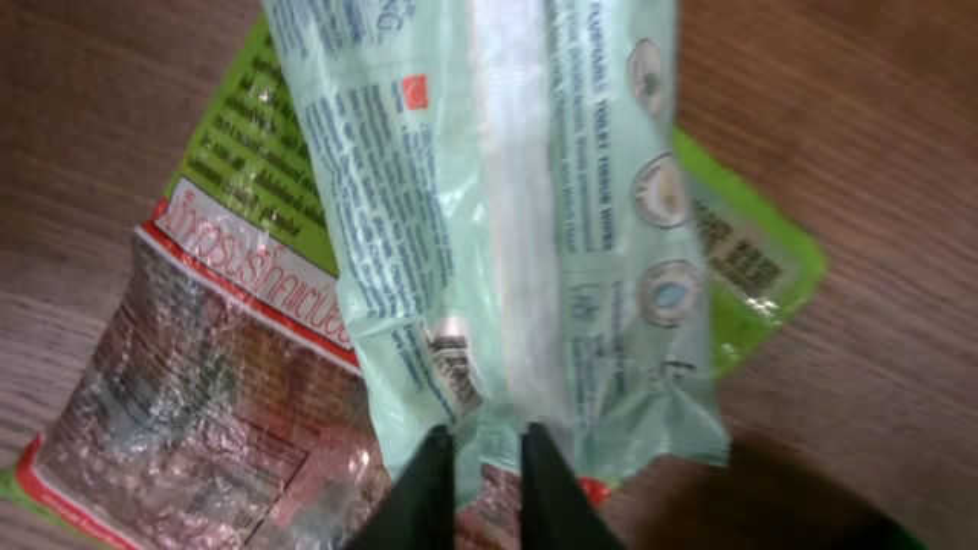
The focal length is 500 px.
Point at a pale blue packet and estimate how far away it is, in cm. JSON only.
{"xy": [524, 300], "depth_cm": 8.6}
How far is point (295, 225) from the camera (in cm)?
10.6
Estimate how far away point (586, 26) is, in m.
0.075
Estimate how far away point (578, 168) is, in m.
0.080
